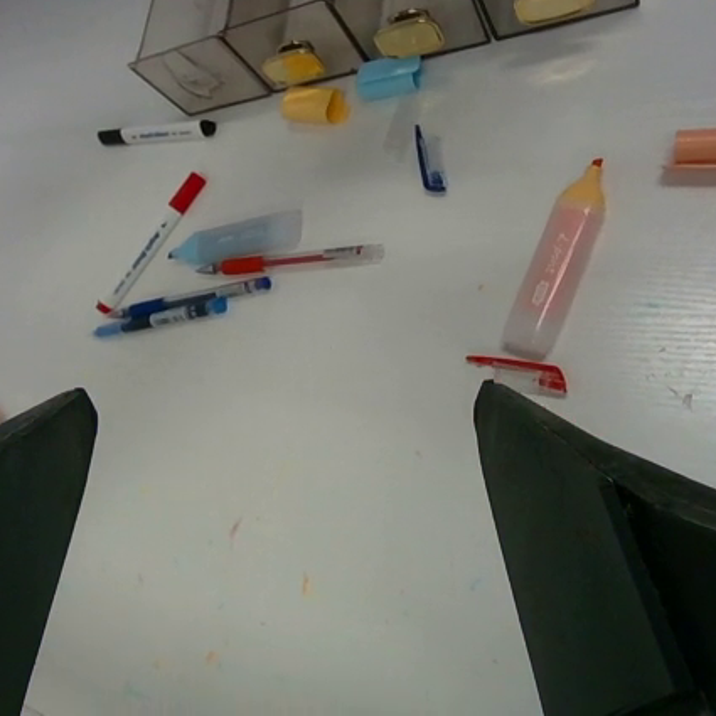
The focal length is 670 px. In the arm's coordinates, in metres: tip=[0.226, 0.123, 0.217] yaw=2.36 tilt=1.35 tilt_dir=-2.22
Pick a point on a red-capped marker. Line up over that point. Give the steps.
Red-capped marker: at (192, 186)
Spot straight below the gripper: (515, 515)
Gap right in the picture: about -0.190 m
Gap up in the picture: about 0.241 m
Picture right, in the arm's axes = (cos(yaw), sin(yaw)) = (cos(2.36), sin(2.36)) = (-0.710, 0.704)
Picture up, in the arm's axes = (-sin(yaw), cos(yaw)) = (-0.704, -0.710)
Move = gap right * picture right + gap up * picture up = -0.190 * (-0.710, 0.704) + 0.241 * (-0.704, -0.710) = (-0.035, -0.305) m
New position = tip + move = (0.226, 0.123) + (-0.035, -0.305) = (0.191, -0.182) m
Length of the move = sqrt((-0.035)^2 + (-0.305)^2) = 0.307 m
Already lined up (within 0.02 m)? 0.307 >= 0.02, so no
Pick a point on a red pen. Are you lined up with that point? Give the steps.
Red pen: at (364, 253)
Spot straight below the gripper: (515, 515)
Gap right in the picture: about -0.064 m
Gap up in the picture: about 0.152 m
Picture right, in the arm's axes = (cos(yaw), sin(yaw)) = (cos(2.36), sin(2.36)) = (-0.710, 0.704)
Picture up, in the arm's axes = (-sin(yaw), cos(yaw)) = (-0.704, -0.710)
Move = gap right * picture right + gap up * picture up = -0.064 * (-0.710, 0.704) + 0.152 * (-0.704, -0.710) = (-0.062, -0.153) m
New position = tip + move = (0.226, 0.123) + (-0.062, -0.153) = (0.164, -0.030) m
Length of the move = sqrt((-0.062)^2 + (-0.153)^2) = 0.165 m
Lined up (within 0.02 m)? 0.165 >= 0.02, so no
